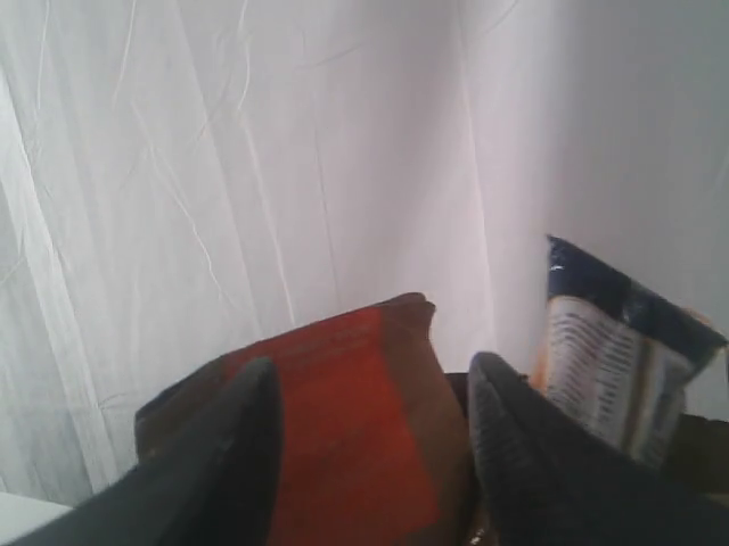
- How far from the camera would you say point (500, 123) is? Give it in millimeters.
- 443 millimeters
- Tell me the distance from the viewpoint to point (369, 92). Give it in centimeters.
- 48.4 centimeters
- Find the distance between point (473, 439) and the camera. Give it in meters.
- 0.119 meters
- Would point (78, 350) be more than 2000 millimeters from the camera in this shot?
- no
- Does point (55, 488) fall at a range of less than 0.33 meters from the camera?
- no
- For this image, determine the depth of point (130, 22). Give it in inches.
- 22.2 inches
